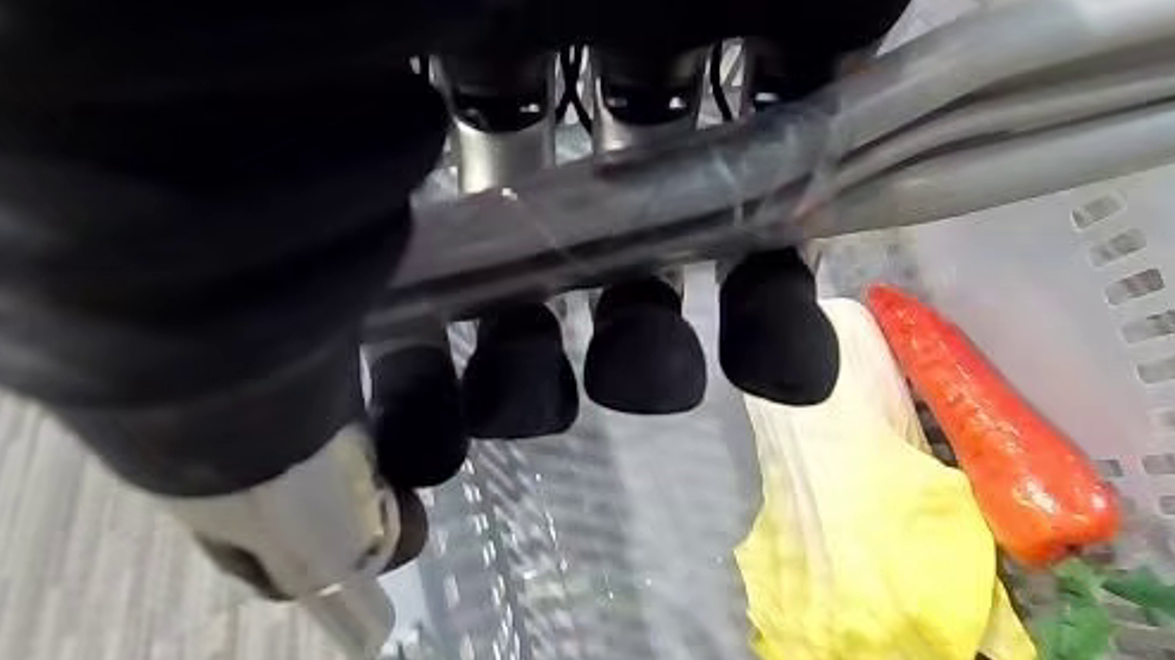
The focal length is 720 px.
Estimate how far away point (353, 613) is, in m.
0.099
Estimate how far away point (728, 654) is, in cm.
34.6
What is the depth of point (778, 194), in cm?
9.3
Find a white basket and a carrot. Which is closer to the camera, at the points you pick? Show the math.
White basket: pixel (1159, 310), depth ~ 23.6 cm
Carrot: pixel (1047, 506), depth ~ 27.3 cm
Depths: 23.6 < 27.3
Closer to the camera: white basket
